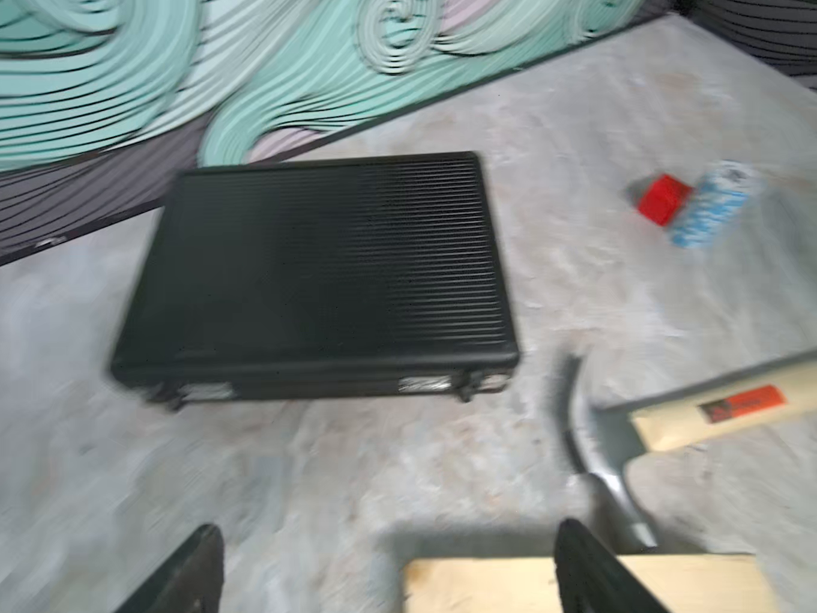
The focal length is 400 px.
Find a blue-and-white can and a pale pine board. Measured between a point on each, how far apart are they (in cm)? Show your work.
Blue-and-white can: pixel (729, 184), depth ≈ 34.4 cm
Pale pine board: pixel (485, 602), depth ≈ 22.8 cm
Gap in the image plane ≈ 34.7 cm
Depth gap = 34.4 - 22.8 = 11.6 cm
Straight-line distance = √(gap in the image plane² + depth gap²) = √(34.7² + 11.6²) = 36.6 cm
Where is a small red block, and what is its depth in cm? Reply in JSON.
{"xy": [666, 197], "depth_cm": 39.4}
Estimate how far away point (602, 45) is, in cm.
57.4
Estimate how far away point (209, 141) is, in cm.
49.6
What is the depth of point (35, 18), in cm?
35.2
